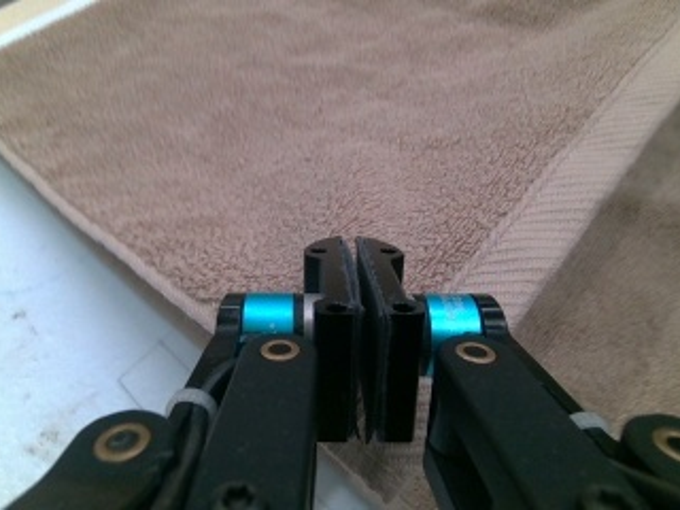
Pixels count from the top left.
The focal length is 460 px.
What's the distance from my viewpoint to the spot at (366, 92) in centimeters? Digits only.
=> 24.7
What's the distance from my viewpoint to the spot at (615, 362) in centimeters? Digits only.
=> 16.3
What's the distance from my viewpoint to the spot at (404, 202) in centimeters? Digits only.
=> 19.5
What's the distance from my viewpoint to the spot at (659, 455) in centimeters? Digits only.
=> 5.8
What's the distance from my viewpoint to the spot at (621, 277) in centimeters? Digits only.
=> 18.4
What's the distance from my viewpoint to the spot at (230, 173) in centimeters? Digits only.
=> 20.8
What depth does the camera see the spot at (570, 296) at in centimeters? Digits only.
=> 17.9
